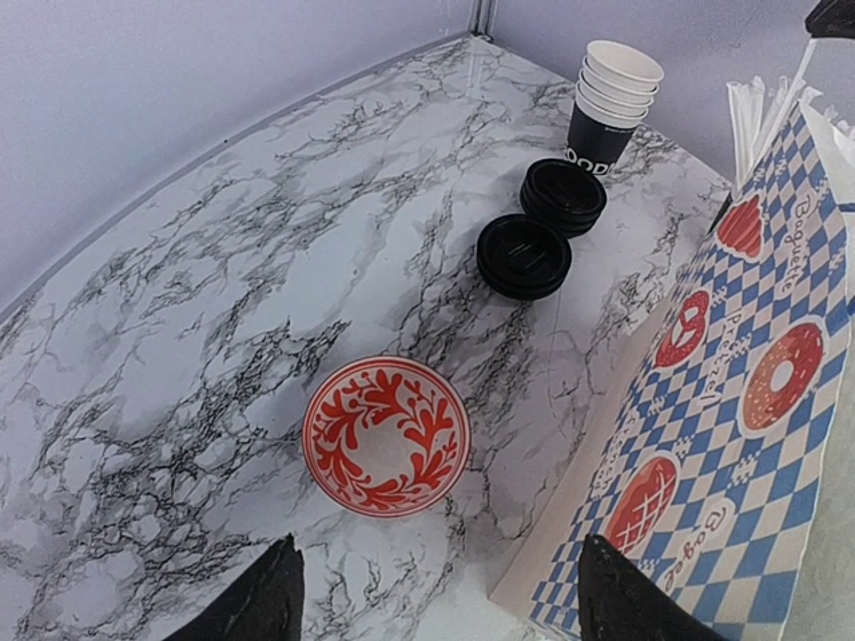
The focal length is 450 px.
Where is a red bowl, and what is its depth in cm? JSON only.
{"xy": [388, 421], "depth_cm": 34.5}
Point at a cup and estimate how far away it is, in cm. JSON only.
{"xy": [619, 63], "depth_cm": 40.3}
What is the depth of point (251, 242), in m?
0.442
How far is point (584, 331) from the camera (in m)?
0.413
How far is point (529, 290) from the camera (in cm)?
40.3
